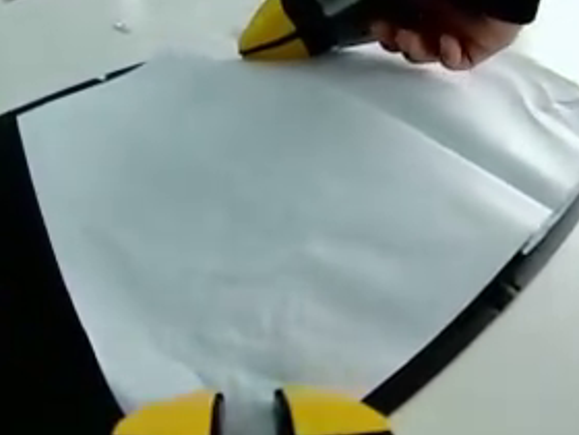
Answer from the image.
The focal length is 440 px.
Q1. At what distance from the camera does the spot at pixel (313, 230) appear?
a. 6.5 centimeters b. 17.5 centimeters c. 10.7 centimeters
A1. b

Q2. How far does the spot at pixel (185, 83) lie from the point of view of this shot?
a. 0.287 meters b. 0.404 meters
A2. a

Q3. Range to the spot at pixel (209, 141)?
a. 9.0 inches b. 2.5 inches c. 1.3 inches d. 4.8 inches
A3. a

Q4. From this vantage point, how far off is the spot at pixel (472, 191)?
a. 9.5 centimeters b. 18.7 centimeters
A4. b

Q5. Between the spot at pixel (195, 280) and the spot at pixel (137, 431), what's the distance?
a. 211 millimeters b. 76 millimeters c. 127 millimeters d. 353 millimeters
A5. b

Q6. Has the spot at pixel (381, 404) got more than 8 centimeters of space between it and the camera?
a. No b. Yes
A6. b

